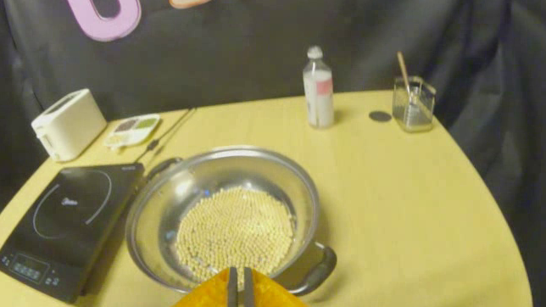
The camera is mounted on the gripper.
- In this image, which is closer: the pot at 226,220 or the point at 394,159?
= pot at 226,220
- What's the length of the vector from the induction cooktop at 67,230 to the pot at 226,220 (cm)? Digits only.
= 27.8
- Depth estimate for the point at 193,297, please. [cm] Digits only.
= 10.2
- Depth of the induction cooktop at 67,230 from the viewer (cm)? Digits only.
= 34.1
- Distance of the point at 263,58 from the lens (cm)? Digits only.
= 66.9
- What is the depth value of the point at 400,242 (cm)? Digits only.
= 33.2
